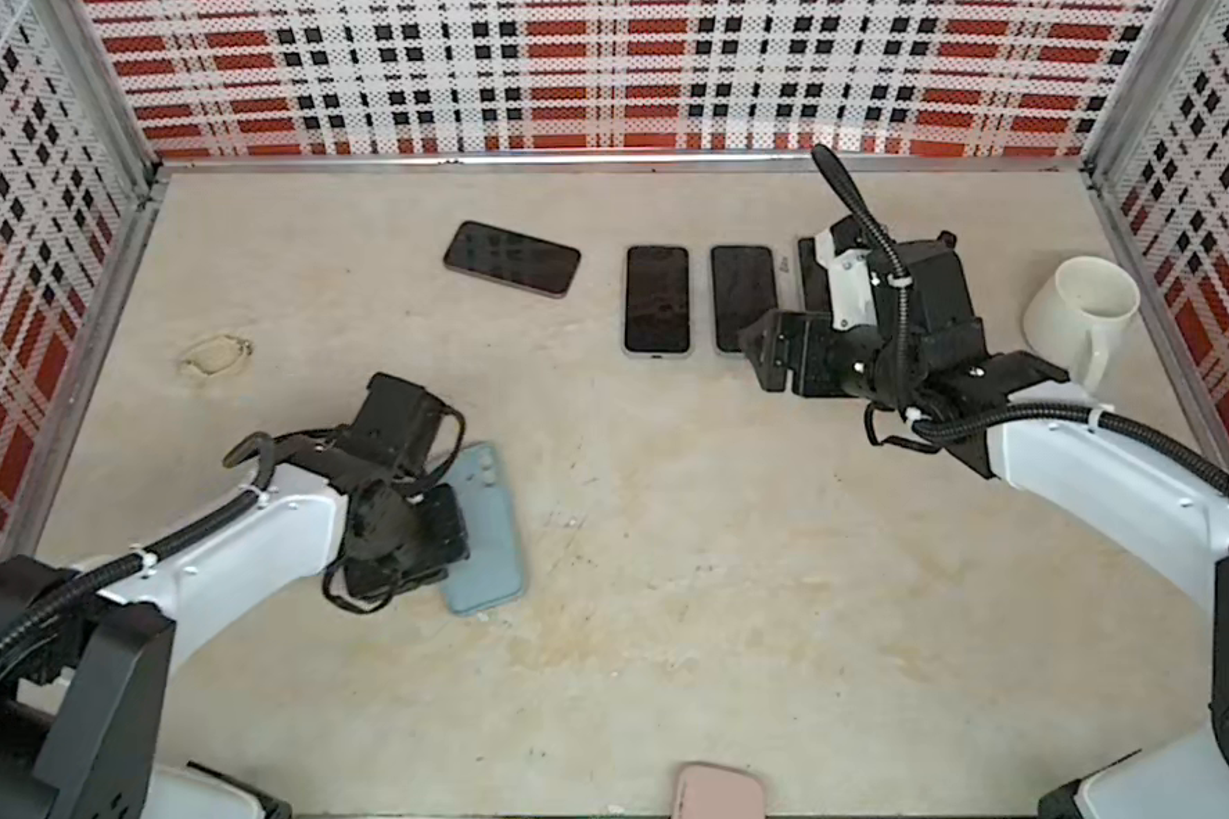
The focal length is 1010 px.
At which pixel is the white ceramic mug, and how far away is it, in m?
(1078, 319), 0.991 m
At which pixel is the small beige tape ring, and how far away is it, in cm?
(219, 354), 105.6 cm
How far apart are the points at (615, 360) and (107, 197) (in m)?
0.651
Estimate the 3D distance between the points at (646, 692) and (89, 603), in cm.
51.7
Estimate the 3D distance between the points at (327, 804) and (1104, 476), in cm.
62.6
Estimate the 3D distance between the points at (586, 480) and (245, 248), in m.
0.483
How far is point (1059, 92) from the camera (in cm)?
119.7
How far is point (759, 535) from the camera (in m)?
0.936
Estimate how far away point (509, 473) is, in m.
0.967
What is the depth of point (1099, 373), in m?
0.983
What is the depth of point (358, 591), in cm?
80.5
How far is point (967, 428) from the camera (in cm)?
64.5
